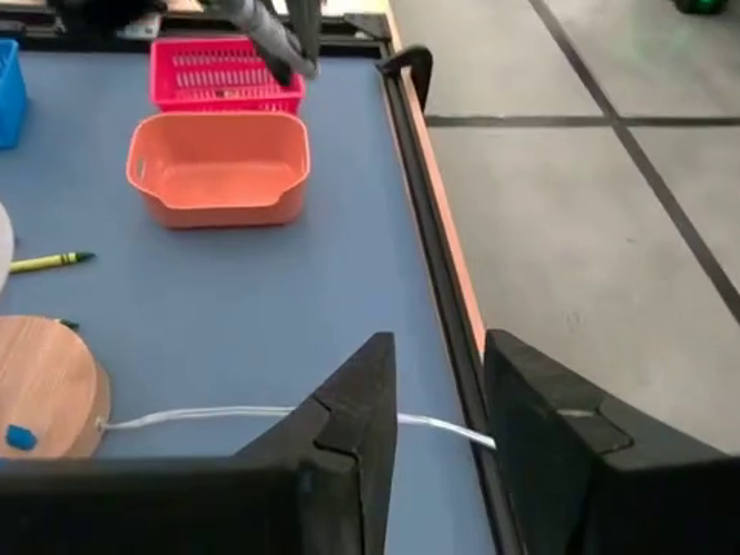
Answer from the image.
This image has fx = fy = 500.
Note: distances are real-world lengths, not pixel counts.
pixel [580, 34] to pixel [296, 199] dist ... 264.5 cm
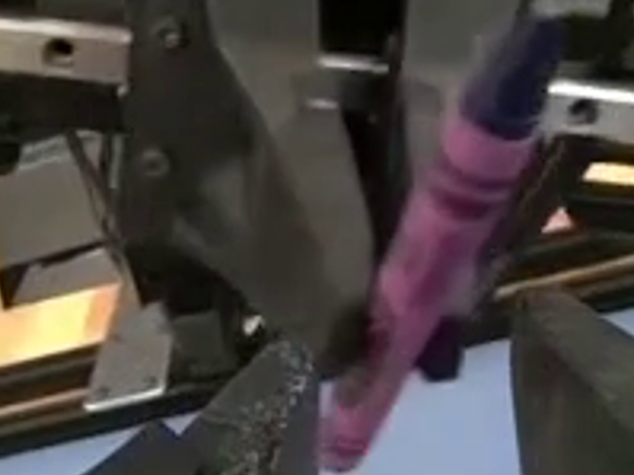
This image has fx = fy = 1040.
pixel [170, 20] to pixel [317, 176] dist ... 4.7 cm
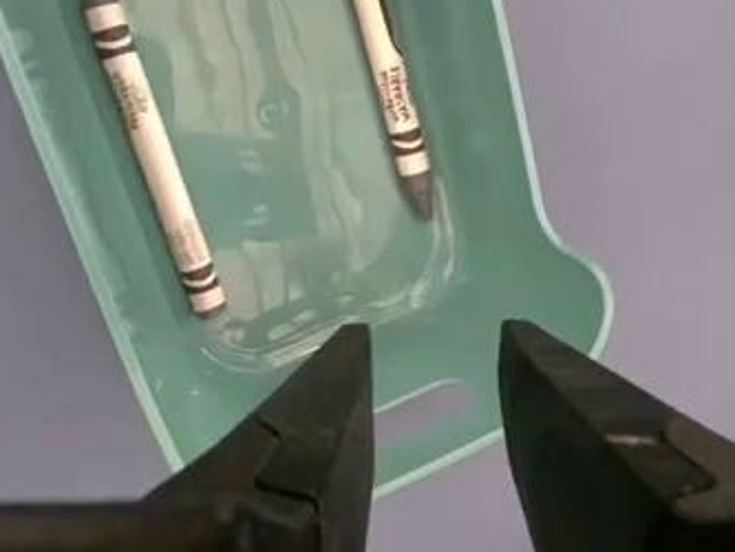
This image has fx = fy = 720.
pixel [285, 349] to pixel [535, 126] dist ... 9.9 cm
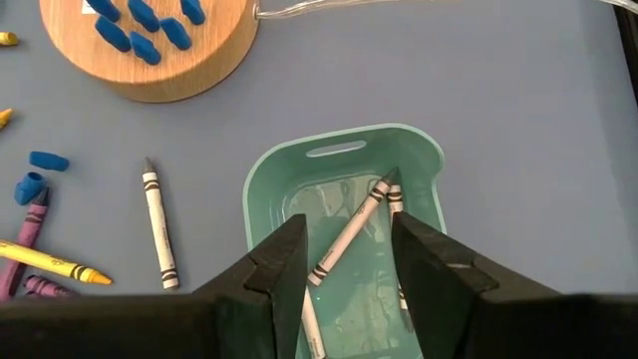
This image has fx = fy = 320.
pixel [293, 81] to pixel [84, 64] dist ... 13.5 cm
